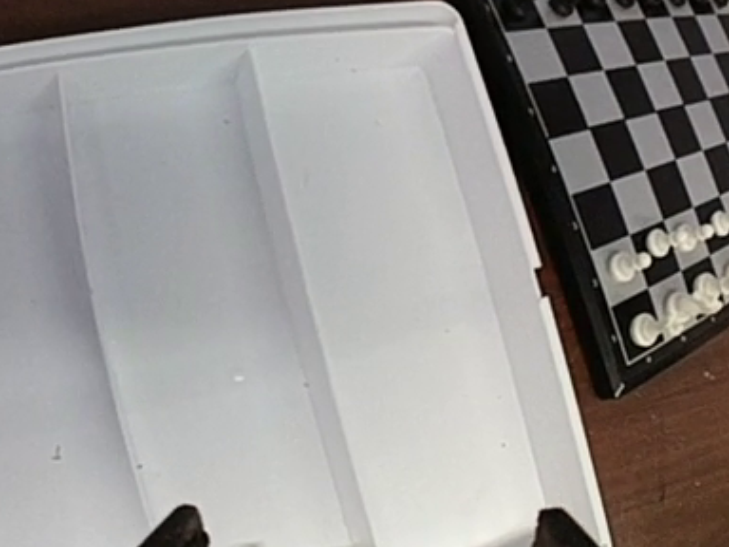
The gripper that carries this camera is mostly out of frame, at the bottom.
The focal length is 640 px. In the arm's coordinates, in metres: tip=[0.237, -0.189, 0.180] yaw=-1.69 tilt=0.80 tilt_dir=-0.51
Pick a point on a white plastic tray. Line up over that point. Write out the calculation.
White plastic tray: at (209, 263)
Spot straight below the gripper: (221, 453)
Error right in the image ≈ -0.009 m
Error up in the image ≈ 0.080 m
Image right, in the arm's axes = (cos(yaw), sin(yaw)) = (cos(-1.69), sin(-1.69)) = (-0.119, -0.993)
Image up, in the arm's axes = (-sin(yaw), cos(yaw)) = (0.993, -0.119)
Move = error right * image right + error up * image up = -0.009 * (-0.119, -0.993) + 0.080 * (0.993, -0.119) = (0.081, -0.001) m
Goal = tip + move = (0.237, -0.189) + (0.081, -0.001) = (0.318, -0.190) m
Distance to move = sqrt(0.081^2 + (-0.001)^2) = 0.081 m
Lined up to begin with (within 0.02 m)? 0.081 >= 0.02, so no
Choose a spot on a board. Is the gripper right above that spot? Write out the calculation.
Board: at (636, 101)
Spot straight below the gripper: (221, 453)
Error right in the image ≈ 0.232 m
Error up in the image ≈ 0.196 m
Image right, in the arm's axes = (cos(yaw), sin(yaw)) = (cos(-1.69), sin(-1.69)) = (-0.119, -0.993)
Image up, in the arm's axes = (-sin(yaw), cos(yaw)) = (0.993, -0.119)
Move = error right * image right + error up * image up = 0.232 * (-0.119, -0.993) + 0.196 * (0.993, -0.119) = (0.167, -0.254) m
Goal = tip + move = (0.237, -0.189) + (0.167, -0.254) = (0.404, -0.443) m
Distance to move = sqrt(0.167^2 + (-0.254)^2) = 0.304 m
Lined up (within 0.02 m)? 0.304 >= 0.02, so no
